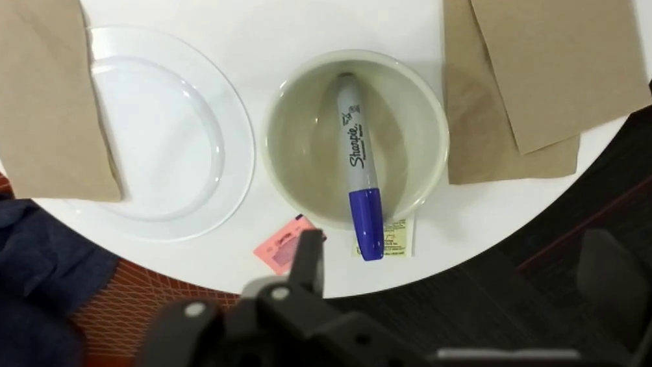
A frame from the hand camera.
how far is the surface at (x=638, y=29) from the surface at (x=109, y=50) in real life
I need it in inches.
approx. 15.7 inches
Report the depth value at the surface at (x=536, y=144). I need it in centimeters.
approx. 37.8 centimeters
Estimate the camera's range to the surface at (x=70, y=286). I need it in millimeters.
approx. 750 millimeters
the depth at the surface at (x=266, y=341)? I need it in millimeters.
approx. 113 millimeters
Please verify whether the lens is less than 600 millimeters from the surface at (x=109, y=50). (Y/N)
Y
